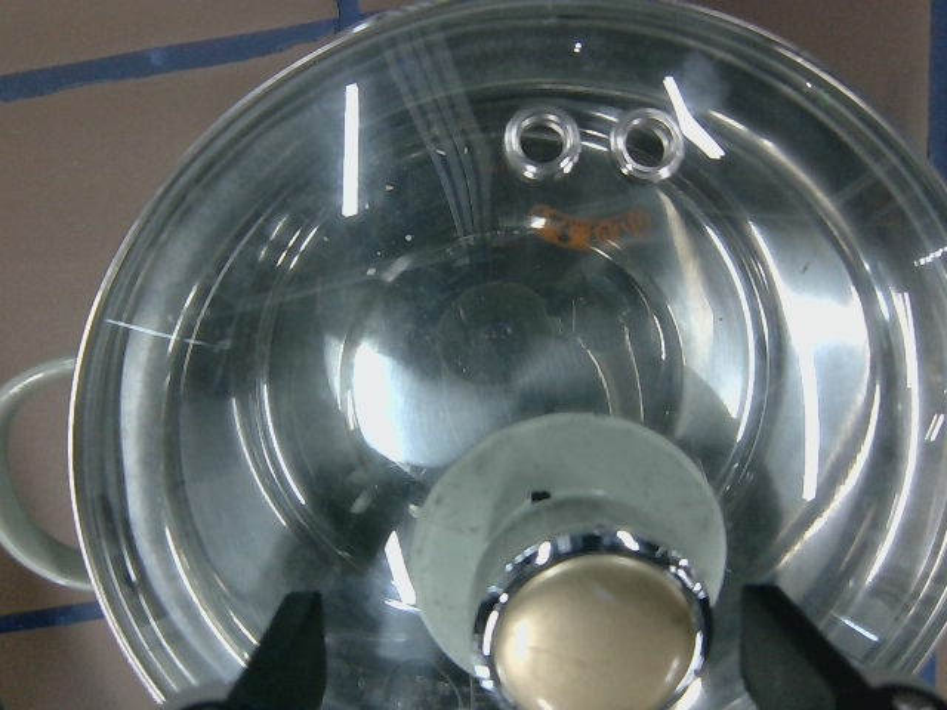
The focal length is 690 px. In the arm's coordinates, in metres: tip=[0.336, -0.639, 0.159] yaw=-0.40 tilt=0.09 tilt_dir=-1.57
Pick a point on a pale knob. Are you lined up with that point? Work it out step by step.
Pale knob: pixel (592, 638)
Spot straight below the gripper: (527, 602)
Gap right in the image ~ 0.008 m
Gap up in the image ~ 0.013 m, ignoring height (the point only appears below the landing spot because of the viewpoint)
Image right, in the arm's axes = (cos(yaw), sin(yaw)) = (cos(-0.40), sin(-0.40)) = (0.921, -0.389)
Image up, in the arm's axes = (-sin(yaw), cos(yaw)) = (0.389, 0.921)
Move = gap right * image right + gap up * image up = 0.008 * (0.921, -0.389) + 0.013 * (0.389, 0.921) = (0.012, 0.009) m
Goal = tip + move = (0.336, -0.639) + (0.012, 0.009) = (0.348, -0.630) m
Distance to move = sqrt(0.012**2 + 0.009**2) = 0.015 m
Lined up (within 0.02 m)? 0.015 < 0.02, so yes
